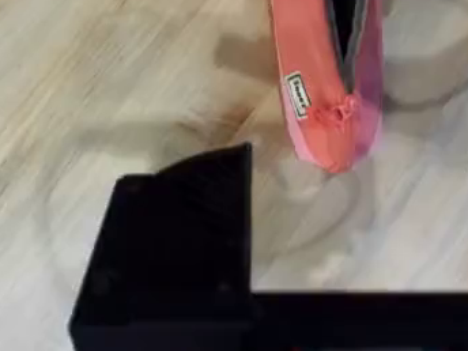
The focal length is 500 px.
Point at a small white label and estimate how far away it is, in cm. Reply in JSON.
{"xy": [301, 101], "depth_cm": 38.6}
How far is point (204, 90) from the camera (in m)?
0.428
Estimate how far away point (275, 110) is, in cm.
43.3
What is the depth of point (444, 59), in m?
0.456
